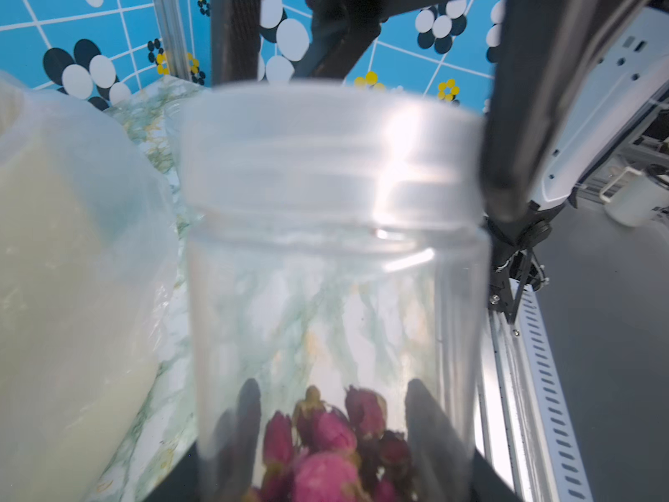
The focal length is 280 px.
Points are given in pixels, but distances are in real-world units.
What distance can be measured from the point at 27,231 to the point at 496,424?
44.3cm

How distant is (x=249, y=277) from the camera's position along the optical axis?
57 mm

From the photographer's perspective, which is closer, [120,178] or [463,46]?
[120,178]

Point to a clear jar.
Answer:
(325, 283)

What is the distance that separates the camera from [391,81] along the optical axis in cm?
62.9

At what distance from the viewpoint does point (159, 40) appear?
25.02 inches

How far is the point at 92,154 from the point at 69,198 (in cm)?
2.6

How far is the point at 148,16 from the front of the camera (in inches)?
23.08

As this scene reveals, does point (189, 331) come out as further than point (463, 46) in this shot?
No

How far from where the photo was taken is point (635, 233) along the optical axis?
0.67m

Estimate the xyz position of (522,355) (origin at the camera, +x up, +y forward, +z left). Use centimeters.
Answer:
(-13.9, 41.3, -26.7)

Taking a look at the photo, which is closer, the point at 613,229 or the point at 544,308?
the point at 544,308

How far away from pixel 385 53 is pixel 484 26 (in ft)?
0.62

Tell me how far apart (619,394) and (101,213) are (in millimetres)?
611

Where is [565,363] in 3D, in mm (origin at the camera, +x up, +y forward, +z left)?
(-151, 421, -331)

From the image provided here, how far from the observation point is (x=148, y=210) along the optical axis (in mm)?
159

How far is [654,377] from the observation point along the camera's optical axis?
437 millimetres

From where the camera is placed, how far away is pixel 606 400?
1.309 ft
